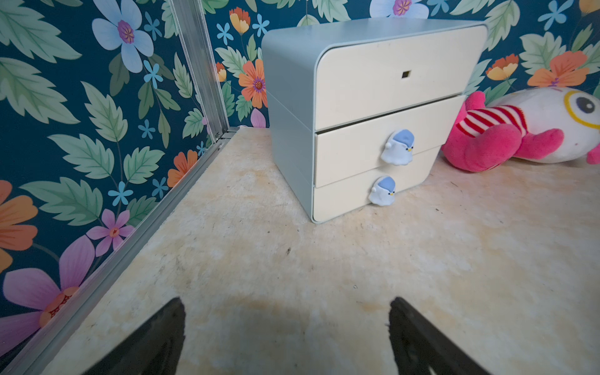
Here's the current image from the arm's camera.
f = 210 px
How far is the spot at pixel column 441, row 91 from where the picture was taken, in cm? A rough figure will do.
Roughly 20 cm
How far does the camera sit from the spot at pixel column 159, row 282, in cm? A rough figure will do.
Roughly 20 cm
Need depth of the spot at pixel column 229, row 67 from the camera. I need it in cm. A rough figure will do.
Roughly 43 cm
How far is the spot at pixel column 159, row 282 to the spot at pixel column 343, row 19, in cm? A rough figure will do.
Roughly 43 cm
